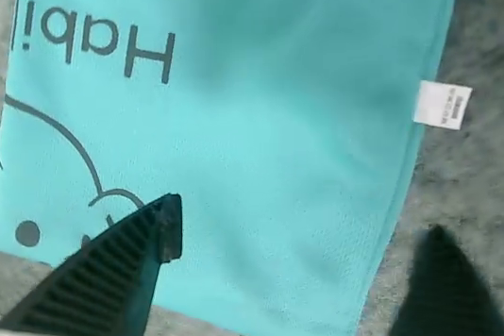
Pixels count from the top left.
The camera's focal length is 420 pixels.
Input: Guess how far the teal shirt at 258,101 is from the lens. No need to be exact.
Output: 16 cm.
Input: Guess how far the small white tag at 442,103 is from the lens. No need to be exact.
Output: 16 cm.
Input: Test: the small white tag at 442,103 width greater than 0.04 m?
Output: Nope
